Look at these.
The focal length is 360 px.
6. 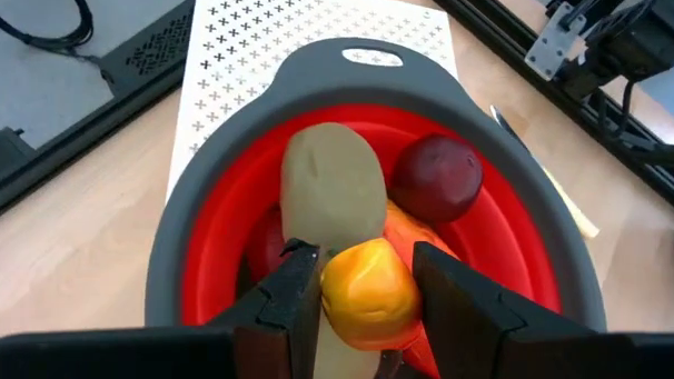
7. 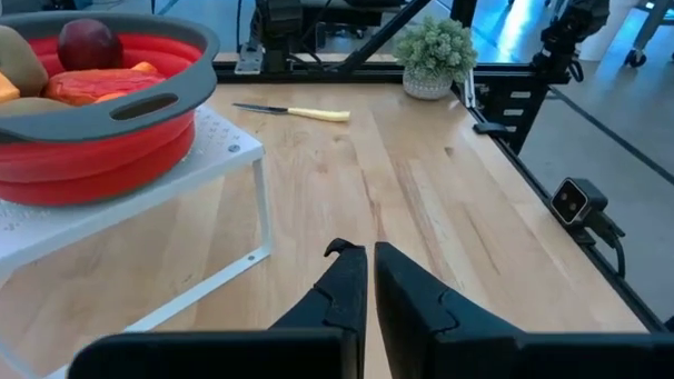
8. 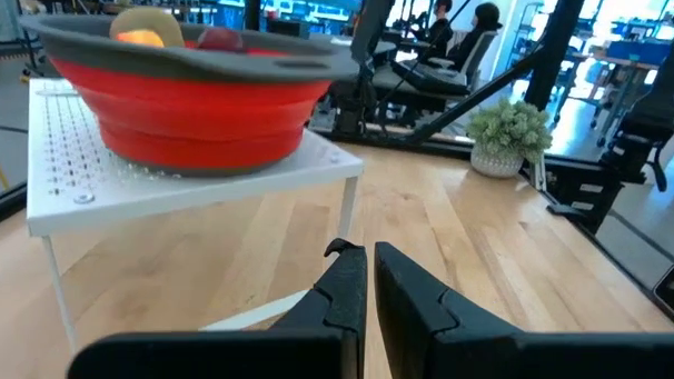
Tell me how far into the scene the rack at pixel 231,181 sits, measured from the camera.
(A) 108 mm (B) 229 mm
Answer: B
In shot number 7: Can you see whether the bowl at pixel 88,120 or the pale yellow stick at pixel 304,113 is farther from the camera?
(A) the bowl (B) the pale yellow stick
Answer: B
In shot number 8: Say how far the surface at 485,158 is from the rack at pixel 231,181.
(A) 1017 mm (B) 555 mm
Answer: B
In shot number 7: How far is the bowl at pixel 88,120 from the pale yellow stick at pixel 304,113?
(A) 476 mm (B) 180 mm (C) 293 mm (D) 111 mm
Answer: A
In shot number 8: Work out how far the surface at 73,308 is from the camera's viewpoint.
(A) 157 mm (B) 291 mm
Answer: B
